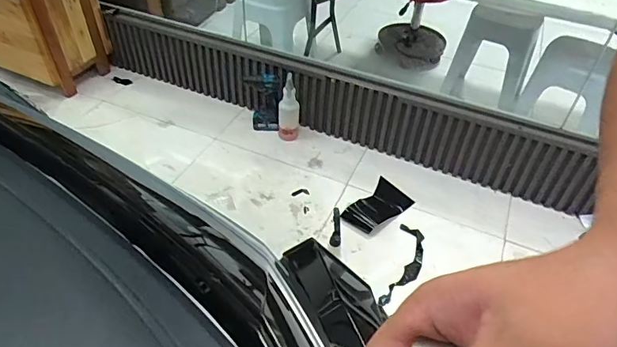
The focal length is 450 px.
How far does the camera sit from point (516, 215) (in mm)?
1674

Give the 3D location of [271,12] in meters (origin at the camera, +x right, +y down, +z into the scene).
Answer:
(-0.161, -0.709, 1.955)

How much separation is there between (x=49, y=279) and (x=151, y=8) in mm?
2236

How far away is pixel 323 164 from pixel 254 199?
0.323 metres

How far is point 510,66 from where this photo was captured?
195.1 centimetres

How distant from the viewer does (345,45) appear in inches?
108.40

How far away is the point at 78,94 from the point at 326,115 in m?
1.140

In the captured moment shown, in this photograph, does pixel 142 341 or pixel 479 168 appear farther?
pixel 479 168

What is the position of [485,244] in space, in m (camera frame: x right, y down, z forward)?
(0.639, 0.257, 1.615)

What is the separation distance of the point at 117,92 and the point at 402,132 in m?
1.342

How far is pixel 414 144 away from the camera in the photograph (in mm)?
1806

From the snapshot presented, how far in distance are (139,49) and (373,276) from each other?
1537mm

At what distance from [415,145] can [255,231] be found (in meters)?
0.734

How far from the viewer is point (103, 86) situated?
83.20 inches

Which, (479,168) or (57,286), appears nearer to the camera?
(57,286)

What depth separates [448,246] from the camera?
1.588 meters

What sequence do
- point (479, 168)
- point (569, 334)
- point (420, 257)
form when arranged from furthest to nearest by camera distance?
point (479, 168) > point (420, 257) > point (569, 334)

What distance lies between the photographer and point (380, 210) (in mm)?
1652

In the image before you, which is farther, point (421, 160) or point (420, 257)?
point (421, 160)

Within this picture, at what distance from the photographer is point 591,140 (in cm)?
154.3

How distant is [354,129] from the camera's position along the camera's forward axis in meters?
1.876

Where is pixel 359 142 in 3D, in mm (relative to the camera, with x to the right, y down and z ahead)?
(218, -132, 1907)

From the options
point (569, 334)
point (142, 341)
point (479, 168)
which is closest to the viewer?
point (569, 334)
